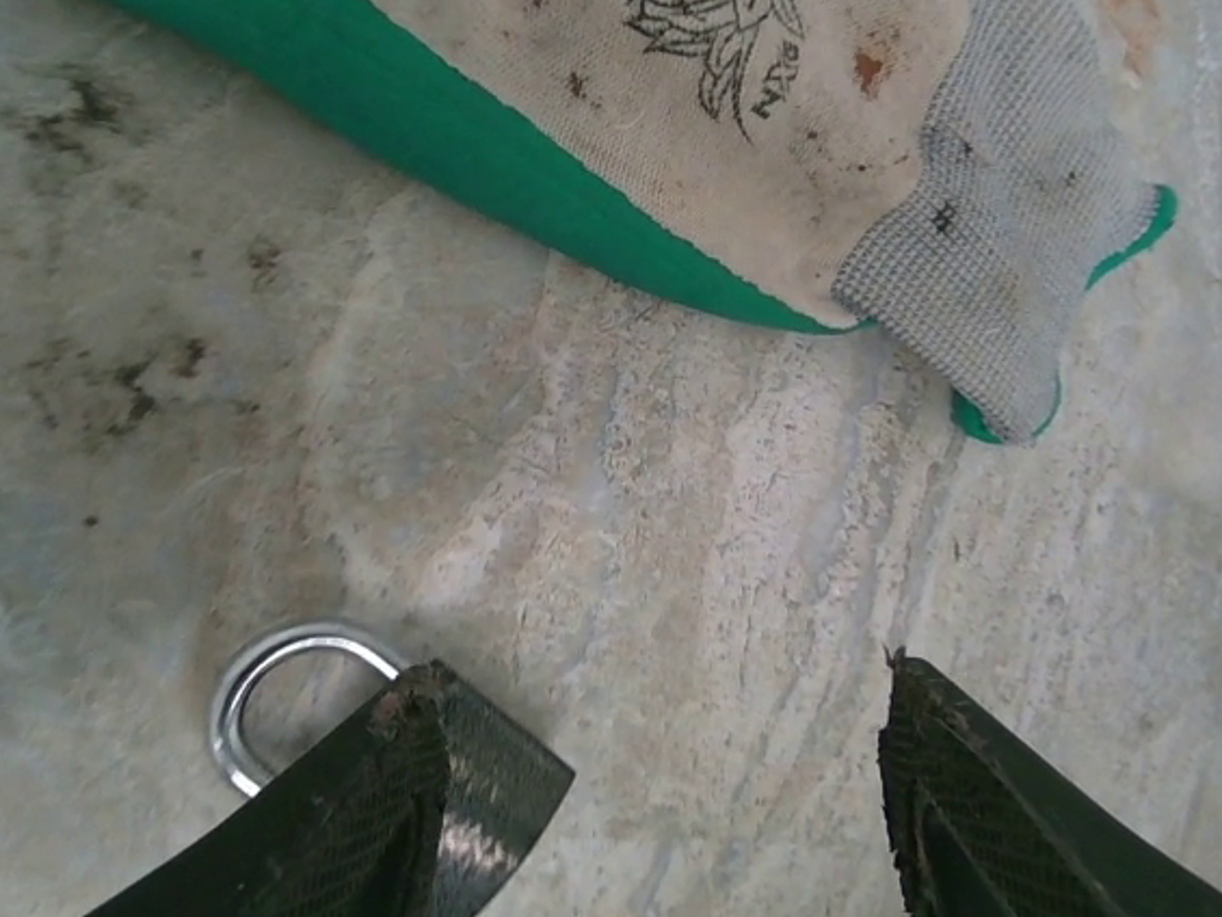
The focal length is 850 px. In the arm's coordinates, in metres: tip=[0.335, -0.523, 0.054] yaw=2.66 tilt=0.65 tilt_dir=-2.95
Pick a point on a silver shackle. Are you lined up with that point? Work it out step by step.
Silver shackle: pixel (288, 684)
Going straight down, the gripper lands at: (520, 605)
Error right in the image ≈ -0.034 m
Error up in the image ≈ -0.006 m
Image right, in the arm's axes = (cos(yaw), sin(yaw)) = (cos(2.66), sin(2.66)) = (-0.886, 0.463)
Image up, in the arm's axes = (-sin(yaw), cos(yaw)) = (-0.463, -0.886)
Move = error right × image right + error up × image up = -0.034 × (-0.886, 0.463) + (-0.006) × (-0.463, -0.886) = (0.033, -0.010) m
New position = tip + move = (0.335, -0.523) + (0.033, -0.010) = (0.368, -0.533) m
Distance to move = √(0.033² + (-0.010)²) = 0.034 m
Lined up (within 0.02 m)? 0.034 ≥ 0.02, so no
